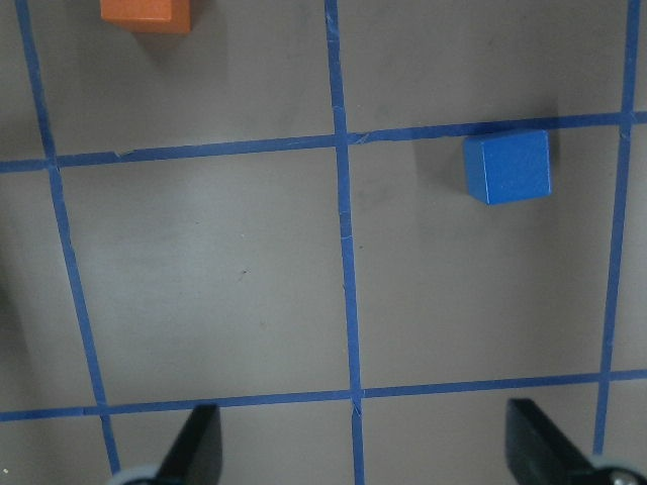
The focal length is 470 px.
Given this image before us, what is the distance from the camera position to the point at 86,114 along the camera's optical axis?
1.263ft

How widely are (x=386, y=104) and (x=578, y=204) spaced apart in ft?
0.611

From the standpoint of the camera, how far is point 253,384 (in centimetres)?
44.5

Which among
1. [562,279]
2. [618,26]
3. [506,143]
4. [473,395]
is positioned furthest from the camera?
[473,395]

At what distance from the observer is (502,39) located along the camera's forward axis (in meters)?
0.370

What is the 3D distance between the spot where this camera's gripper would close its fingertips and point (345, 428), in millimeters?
321

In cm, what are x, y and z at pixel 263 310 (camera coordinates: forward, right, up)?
(42.7, -5.7, -6.2)

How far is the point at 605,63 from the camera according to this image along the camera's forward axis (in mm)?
374

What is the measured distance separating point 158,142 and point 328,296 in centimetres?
19.6

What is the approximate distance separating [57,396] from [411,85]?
433 millimetres

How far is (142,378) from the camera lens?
0.444 meters

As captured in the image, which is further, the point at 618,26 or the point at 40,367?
the point at 40,367

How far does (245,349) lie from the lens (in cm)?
43.6

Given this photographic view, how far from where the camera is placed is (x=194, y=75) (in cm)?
37.7

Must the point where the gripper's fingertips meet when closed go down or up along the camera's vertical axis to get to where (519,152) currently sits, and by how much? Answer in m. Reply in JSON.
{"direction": "up", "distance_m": 0.124}

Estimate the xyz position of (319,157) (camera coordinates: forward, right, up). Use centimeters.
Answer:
(39.3, -0.5, 7.1)

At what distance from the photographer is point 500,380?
1.456 ft

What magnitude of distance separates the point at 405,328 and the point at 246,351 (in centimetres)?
14.9

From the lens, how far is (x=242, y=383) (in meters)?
0.445

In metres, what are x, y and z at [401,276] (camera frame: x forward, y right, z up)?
(0.418, 0.068, -0.030)

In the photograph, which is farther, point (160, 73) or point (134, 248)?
point (134, 248)

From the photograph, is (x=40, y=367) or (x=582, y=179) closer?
(x=582, y=179)

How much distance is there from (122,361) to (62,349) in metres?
0.057

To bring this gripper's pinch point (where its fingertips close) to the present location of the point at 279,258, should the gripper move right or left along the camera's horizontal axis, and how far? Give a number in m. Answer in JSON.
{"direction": "left", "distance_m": 0.052}

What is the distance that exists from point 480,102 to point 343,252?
0.168m

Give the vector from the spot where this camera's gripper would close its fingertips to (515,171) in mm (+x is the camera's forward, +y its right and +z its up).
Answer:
(185, 127, 110)

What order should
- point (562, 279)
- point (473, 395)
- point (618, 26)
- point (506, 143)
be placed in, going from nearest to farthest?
1. point (506, 143)
2. point (618, 26)
3. point (562, 279)
4. point (473, 395)
